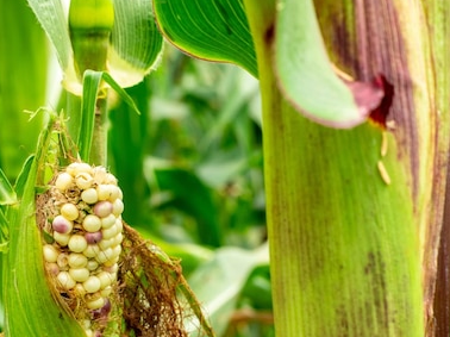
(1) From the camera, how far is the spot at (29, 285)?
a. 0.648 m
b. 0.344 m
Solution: a
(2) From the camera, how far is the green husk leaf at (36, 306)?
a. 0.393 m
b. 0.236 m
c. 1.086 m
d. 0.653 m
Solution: d
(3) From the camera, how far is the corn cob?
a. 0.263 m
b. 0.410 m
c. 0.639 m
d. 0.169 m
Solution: c
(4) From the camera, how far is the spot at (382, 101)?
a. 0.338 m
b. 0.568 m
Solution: b
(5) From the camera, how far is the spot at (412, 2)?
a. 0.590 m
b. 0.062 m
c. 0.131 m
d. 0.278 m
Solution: a
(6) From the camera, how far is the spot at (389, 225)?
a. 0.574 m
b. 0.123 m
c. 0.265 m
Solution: a
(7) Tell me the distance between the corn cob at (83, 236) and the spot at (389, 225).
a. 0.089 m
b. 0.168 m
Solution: b
